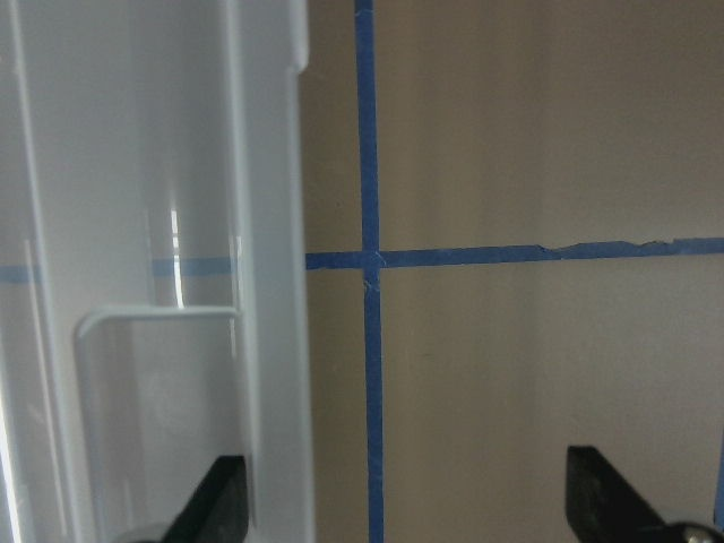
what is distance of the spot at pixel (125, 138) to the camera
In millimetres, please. ~285 mm
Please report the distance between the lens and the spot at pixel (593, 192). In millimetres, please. ~313 mm
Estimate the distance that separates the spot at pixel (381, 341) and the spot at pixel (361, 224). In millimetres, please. ~72 mm
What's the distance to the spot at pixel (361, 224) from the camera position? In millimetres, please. ~305 mm
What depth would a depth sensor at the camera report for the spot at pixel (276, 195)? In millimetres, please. ~297 mm
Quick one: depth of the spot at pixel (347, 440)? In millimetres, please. ~327 mm
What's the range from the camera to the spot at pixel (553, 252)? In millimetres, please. ~318 mm
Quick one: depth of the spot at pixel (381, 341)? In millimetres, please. ~318 mm
